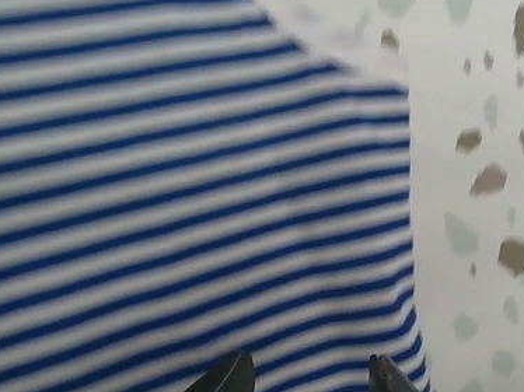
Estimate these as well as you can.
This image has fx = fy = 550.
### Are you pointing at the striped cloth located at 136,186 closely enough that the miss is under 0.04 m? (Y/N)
N

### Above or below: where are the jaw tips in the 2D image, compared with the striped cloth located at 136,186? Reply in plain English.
The jaw tips appear below the striped cloth located at 136,186 in the 2D image.

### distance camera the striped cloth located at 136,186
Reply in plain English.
The striped cloth located at 136,186 sits 0.173 m from the camera.

